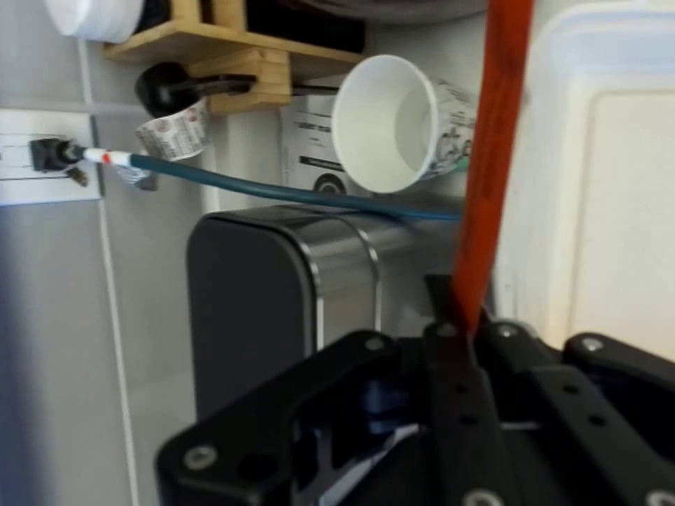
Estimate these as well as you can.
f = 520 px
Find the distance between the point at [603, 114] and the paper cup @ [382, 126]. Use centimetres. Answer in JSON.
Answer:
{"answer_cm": 14.4}
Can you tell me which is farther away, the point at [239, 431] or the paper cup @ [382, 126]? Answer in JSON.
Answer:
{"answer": "paper cup @ [382, 126]"}
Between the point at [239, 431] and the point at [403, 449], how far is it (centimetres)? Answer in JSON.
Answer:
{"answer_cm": 2.9}
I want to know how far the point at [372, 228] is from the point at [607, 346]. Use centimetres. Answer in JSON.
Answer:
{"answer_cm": 19.6}
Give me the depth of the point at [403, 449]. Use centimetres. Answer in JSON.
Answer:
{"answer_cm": 9.0}
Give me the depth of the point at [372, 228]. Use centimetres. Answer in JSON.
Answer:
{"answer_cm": 30.5}
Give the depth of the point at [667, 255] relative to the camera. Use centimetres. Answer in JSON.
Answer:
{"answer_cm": 30.2}
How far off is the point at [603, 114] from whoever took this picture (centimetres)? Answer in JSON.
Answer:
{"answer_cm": 30.1}
